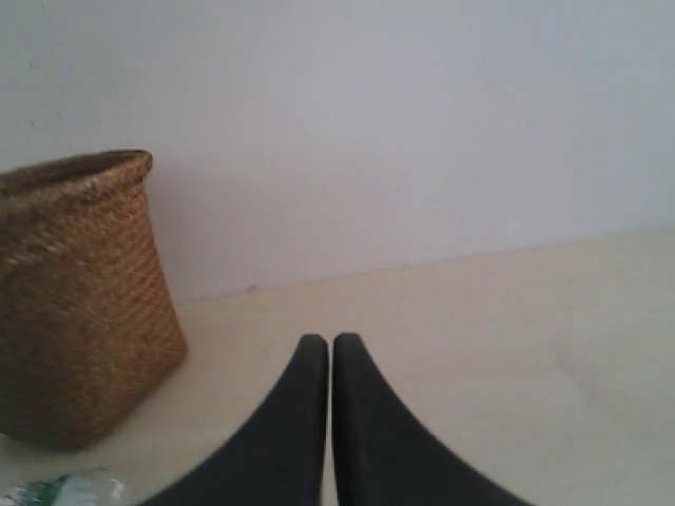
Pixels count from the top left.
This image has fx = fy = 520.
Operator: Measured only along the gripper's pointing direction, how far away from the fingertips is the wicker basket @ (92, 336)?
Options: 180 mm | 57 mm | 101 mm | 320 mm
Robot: 320 mm
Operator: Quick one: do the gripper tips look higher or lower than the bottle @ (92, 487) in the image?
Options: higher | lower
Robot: higher
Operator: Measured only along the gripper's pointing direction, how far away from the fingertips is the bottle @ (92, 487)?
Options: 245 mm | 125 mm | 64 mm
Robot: 245 mm
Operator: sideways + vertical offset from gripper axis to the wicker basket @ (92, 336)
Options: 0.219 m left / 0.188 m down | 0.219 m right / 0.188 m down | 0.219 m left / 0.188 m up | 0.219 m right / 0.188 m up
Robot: 0.219 m left / 0.188 m down
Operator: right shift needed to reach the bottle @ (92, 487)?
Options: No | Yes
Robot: No
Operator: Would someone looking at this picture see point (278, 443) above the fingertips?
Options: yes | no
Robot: no
